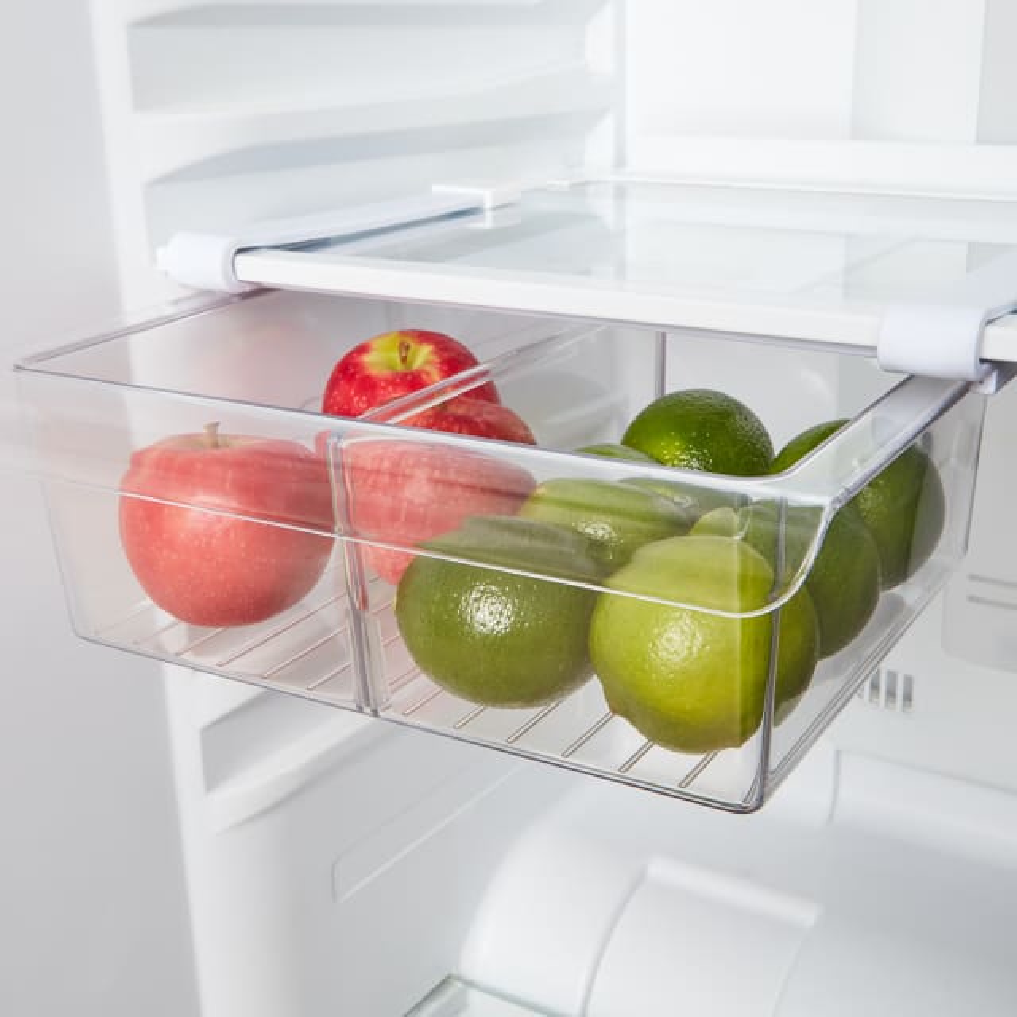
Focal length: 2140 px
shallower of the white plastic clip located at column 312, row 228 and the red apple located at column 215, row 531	The red apple
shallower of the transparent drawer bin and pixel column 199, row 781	The transparent drawer bin
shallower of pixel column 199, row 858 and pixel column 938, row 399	Pixel column 938, row 399
